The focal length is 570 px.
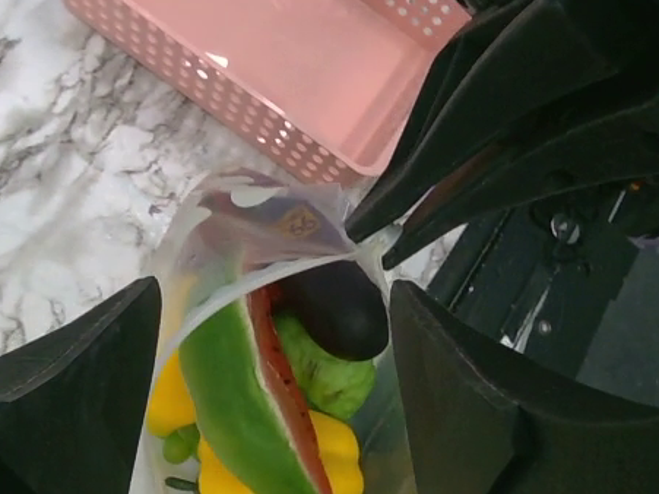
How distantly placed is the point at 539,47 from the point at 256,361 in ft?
0.577

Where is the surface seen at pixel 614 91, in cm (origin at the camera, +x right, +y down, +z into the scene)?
(6.5, -3.6, 13.2)

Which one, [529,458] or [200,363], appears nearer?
[529,458]

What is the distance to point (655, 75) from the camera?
0.123 meters

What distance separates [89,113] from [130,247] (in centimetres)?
11.1

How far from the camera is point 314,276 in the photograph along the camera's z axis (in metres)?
0.269

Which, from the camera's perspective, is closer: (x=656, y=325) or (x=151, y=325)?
(x=151, y=325)

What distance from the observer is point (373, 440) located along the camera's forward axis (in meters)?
0.434

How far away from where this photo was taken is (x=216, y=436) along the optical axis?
0.257 metres

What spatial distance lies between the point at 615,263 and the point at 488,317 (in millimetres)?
154

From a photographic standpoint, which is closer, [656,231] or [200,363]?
[200,363]

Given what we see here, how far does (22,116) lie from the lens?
41.1cm

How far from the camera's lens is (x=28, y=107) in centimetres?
41.3

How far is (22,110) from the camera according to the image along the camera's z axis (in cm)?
41.1

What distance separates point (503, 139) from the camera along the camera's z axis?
0.167 m

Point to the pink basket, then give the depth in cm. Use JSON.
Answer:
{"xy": [237, 10], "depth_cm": 49.0}

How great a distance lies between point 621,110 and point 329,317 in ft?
0.548

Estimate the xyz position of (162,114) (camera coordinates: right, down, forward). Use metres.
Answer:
(-0.133, -0.106, 0.447)
